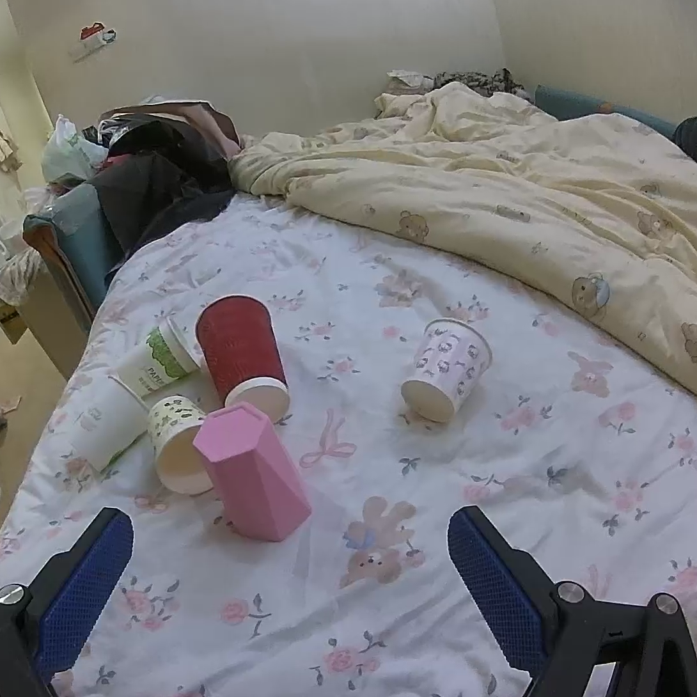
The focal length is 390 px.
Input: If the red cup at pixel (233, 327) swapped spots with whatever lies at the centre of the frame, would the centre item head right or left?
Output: left
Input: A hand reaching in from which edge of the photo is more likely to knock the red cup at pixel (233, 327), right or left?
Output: left
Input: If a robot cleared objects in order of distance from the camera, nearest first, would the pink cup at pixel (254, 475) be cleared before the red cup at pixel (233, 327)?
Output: yes
